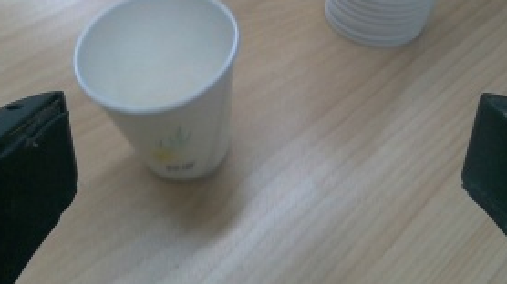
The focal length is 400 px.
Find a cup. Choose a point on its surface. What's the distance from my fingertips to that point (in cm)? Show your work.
Where the fingertips would meet: pixel (261, 94), depth: about 10.8 cm
Cup: pixel (157, 46), depth: about 20.1 cm
Forward = object depth - fingertip depth = 20.1 - 10.8 = 9.3 cm
Right of the fingertips: about -4.9 cm
Down from the fingertips: about -2.8 cm
Distance = sqrt(forward^2 + right^2 + down^2) = sqrt(9.3^2 + (-4.9)^2 + (-2.8)^2) = 10.9 cm
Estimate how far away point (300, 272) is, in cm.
18.8
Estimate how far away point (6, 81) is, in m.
0.270
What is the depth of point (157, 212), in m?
0.209
